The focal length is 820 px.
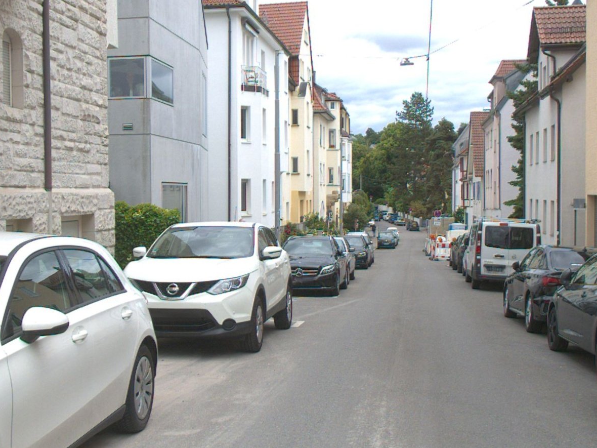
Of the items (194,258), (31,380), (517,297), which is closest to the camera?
(31,380)

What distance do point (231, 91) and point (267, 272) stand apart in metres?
26.4

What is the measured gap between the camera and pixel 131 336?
5.47m

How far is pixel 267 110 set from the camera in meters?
39.4

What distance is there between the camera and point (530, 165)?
39.9 metres

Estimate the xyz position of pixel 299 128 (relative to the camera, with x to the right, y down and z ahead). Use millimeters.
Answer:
(51, -6223, 56270)

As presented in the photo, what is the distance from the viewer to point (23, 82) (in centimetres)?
1214

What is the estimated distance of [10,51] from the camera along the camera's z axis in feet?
39.5

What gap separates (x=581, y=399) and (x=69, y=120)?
30.5 ft

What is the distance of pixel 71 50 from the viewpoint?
1382cm

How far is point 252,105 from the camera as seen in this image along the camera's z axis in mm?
37154

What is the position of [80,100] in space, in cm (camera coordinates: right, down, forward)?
(-383, -207, 1415)

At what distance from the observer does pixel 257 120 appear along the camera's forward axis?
3734 centimetres

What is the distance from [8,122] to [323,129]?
202 ft

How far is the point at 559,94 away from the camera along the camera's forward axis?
3218 centimetres

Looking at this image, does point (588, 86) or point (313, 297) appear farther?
point (588, 86)

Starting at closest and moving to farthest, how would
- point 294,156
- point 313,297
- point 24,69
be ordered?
point 24,69, point 313,297, point 294,156

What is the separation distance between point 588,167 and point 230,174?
1507cm

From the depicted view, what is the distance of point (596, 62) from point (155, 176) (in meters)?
14.5

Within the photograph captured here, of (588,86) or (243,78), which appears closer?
(588,86)

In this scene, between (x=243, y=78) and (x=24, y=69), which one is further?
(x=243, y=78)

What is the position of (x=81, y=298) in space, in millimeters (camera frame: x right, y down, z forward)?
(-1347, 444, 5007)

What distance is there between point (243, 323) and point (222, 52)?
27.8 metres
